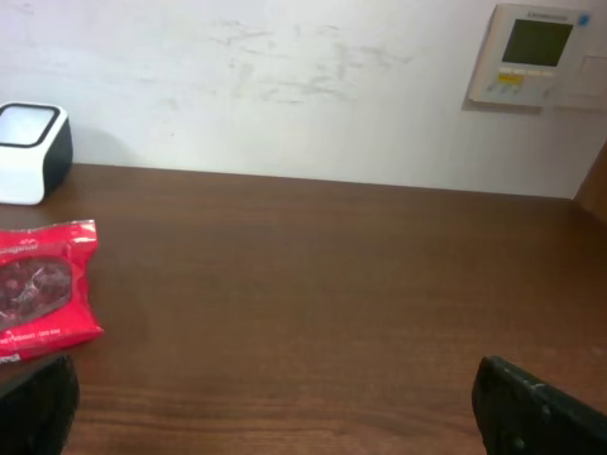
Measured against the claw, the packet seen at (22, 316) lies left.
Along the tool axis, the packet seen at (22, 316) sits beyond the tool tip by 16.5 centimetres.
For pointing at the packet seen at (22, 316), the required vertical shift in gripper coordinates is down.
